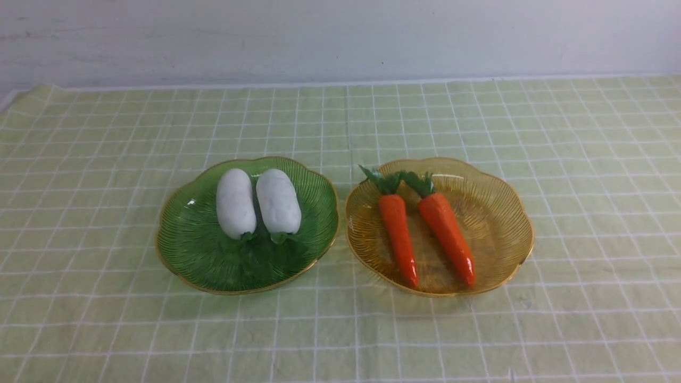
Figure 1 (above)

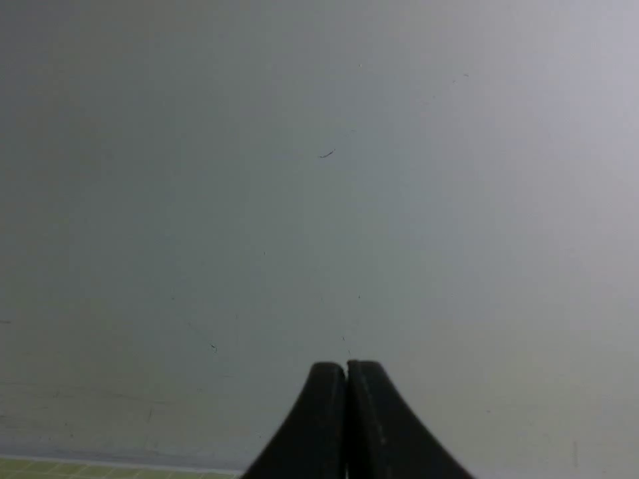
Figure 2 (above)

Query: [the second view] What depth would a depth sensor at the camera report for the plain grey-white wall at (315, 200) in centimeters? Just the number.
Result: 78.4
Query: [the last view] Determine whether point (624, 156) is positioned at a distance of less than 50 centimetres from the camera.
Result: no
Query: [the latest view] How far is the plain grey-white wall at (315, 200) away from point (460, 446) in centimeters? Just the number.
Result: 38.1
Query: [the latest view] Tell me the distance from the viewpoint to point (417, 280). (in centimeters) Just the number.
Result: 77.3
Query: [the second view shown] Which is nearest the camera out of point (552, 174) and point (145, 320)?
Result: point (552, 174)
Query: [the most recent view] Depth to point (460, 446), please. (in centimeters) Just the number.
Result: 80.2
